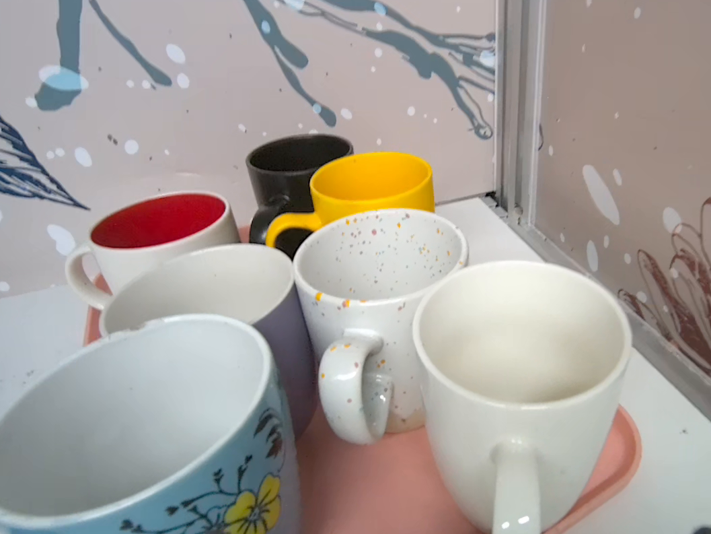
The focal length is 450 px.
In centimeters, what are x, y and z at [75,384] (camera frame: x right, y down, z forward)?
(-9.5, 4.0, 18.6)

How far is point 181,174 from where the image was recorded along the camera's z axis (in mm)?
488

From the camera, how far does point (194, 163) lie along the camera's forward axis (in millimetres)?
485

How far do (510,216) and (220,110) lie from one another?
31.9cm

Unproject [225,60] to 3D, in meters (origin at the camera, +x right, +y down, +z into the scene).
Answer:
(-0.108, -0.171, 0.452)

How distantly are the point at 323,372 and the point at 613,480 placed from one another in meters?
0.15

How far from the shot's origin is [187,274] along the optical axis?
10.93 inches

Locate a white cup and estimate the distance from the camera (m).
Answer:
(377, 286), 0.291 m

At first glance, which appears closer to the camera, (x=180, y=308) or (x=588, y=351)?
(x=588, y=351)

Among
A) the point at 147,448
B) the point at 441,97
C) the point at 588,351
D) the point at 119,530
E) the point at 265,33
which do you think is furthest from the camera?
the point at 441,97

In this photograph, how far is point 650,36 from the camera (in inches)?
11.29

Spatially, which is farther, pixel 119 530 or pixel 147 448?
pixel 147 448

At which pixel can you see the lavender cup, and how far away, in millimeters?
[286,343], 235 millimeters

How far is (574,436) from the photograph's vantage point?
134 millimetres

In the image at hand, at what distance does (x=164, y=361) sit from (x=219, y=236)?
135 millimetres

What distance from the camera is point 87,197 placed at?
48.4 centimetres

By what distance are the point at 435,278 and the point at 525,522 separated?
16.7 cm

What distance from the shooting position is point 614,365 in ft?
0.47

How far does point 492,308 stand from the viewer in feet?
0.65
